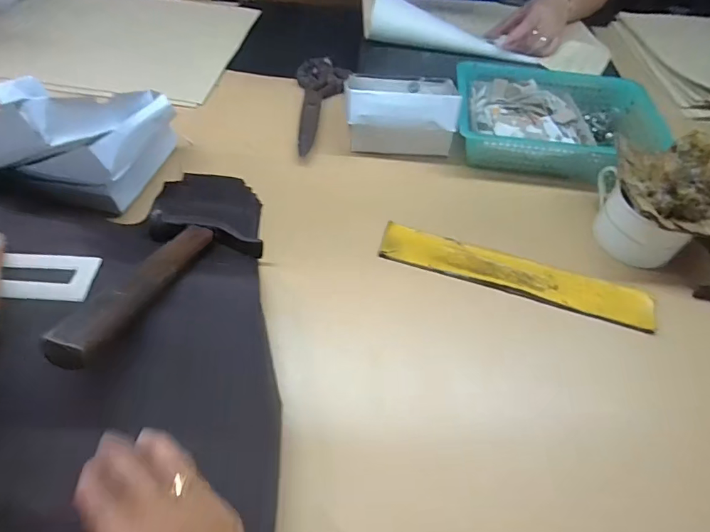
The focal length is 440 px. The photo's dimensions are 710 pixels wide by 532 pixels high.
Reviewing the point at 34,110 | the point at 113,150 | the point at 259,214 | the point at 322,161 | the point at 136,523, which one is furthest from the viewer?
the point at 322,161

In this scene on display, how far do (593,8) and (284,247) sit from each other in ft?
2.74

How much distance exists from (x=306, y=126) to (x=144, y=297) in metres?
0.32

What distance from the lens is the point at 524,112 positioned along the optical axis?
608 mm

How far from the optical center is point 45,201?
437 mm

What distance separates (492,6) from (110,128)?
0.68 metres

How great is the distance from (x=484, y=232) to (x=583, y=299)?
0.433ft

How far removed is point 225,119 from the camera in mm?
583

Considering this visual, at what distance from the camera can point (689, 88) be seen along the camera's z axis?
2.320 ft

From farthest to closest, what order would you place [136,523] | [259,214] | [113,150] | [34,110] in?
[259,214] → [113,150] → [34,110] → [136,523]

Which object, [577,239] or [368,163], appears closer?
[577,239]

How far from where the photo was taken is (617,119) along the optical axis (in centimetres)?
61.9

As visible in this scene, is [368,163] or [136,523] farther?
[368,163]

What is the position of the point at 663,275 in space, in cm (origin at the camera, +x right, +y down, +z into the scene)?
(32.6, 1.0, 46.1)

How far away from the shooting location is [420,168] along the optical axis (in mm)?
554

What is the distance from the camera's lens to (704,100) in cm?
67.7

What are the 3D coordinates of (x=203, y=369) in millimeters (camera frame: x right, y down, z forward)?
(-123, 84, 353)

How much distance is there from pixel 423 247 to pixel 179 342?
0.25 m

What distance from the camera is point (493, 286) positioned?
0.44m

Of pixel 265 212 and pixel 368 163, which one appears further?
pixel 368 163

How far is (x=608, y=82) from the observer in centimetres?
62.7

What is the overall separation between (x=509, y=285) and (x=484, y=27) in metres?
0.58

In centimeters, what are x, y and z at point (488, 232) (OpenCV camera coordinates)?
(15.8, -3.9, 51.6)
